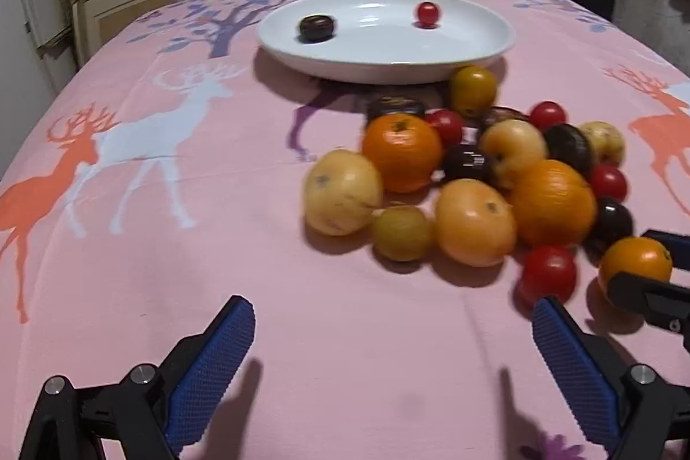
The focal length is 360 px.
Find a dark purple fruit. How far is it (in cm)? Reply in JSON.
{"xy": [463, 162], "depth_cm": 19.2}
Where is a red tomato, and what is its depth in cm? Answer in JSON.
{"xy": [550, 272], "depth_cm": 14.2}
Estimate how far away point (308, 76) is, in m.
0.30
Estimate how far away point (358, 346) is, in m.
0.14
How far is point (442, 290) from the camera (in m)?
0.16
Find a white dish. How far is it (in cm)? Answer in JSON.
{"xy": [380, 43], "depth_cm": 34.2}
